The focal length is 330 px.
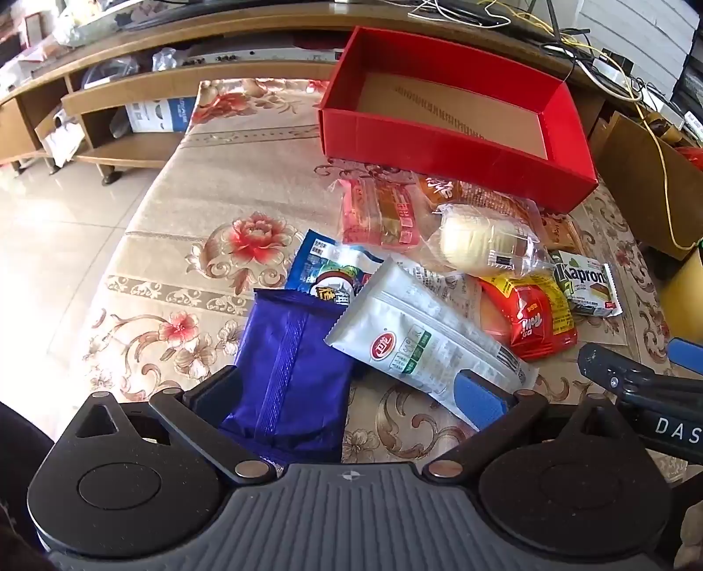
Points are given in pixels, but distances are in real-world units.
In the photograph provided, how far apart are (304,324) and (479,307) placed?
5.18 inches

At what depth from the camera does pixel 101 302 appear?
20.9cm

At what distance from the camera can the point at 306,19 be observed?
31.9cm

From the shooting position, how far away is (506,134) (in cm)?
33.9

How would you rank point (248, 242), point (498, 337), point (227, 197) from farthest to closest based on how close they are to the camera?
point (227, 197) → point (248, 242) → point (498, 337)

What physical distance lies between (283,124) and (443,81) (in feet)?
0.722

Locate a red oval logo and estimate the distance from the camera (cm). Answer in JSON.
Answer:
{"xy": [383, 345], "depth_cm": 17.7}

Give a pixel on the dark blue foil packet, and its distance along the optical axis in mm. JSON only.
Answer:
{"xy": [290, 374], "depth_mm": 179}

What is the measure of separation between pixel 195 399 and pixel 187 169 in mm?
290

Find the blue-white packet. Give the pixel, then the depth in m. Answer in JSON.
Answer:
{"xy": [325, 272], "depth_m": 0.217}

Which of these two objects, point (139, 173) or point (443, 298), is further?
point (139, 173)

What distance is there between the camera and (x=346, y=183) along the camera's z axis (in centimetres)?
25.0

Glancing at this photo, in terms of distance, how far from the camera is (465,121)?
343 millimetres

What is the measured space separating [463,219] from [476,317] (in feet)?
0.238

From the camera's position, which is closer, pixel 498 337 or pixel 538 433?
pixel 538 433

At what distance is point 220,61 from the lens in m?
0.413

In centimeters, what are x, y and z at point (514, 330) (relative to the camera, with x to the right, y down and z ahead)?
(11.4, 2.4, 20.8)

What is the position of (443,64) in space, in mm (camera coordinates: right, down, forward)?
(119, -299, 336)

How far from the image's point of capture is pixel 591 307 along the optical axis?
225 millimetres

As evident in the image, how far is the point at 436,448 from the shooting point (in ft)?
0.593
